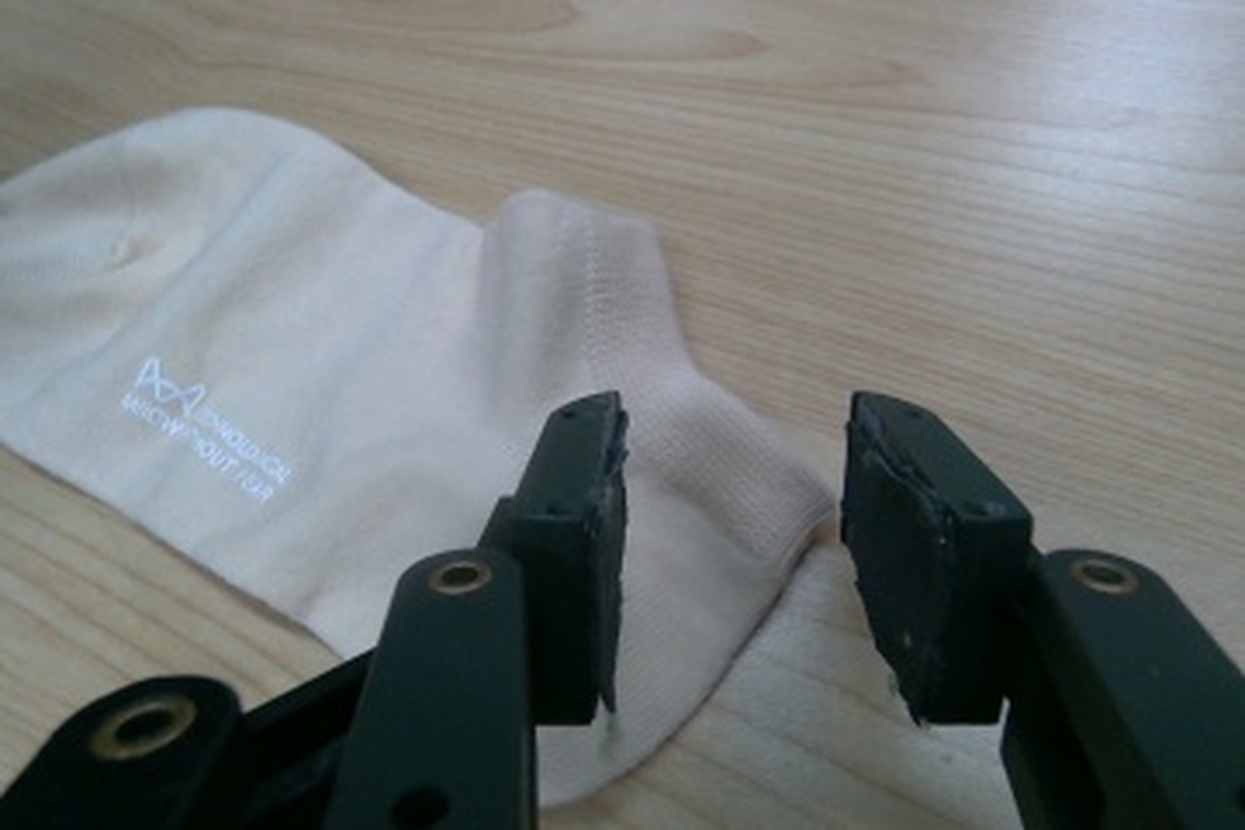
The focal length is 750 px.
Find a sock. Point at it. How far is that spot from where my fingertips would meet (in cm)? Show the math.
Where the fingertips would meet: at (736, 458), depth ≈ 11.2 cm
Sock: at (271, 354), depth ≈ 14.8 cm
Ahead = object depth − fingertip depth = 14.8 − 11.2 = 3.6 cm
Right of the fingertips ≈ -8.9 cm
Down from the fingertips ≈ -1.8 cm
Distance = √(ahead² + right² + down²) = √(3.6² + (-8.9)² + (-1.8)²) = 9.8 cm
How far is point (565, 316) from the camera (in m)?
0.118
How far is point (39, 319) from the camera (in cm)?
15.8
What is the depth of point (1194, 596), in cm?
11.0
